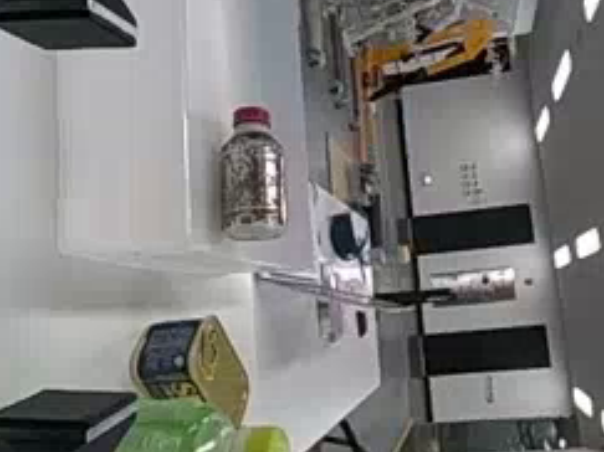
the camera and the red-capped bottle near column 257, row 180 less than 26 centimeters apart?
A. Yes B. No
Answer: B.
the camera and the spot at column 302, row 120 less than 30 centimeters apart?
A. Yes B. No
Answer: B.
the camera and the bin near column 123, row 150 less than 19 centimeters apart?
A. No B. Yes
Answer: A.
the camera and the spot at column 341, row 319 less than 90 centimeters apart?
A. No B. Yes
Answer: A.
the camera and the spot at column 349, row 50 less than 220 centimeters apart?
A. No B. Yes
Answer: A.
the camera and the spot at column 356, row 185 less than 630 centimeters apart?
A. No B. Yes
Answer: B.
